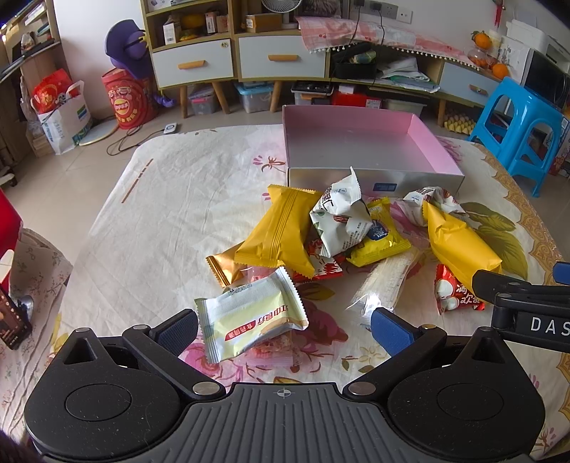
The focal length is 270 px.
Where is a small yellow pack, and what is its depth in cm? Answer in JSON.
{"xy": [383, 242], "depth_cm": 25.0}
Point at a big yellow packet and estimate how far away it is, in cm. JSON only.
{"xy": [276, 242], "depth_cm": 24.4}
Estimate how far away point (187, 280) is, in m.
0.274
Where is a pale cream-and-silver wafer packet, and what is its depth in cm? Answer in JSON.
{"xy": [254, 312], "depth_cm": 21.1}
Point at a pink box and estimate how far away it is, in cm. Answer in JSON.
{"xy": [394, 155], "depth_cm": 40.3}
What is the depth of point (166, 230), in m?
0.316
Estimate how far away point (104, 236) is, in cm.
31.5
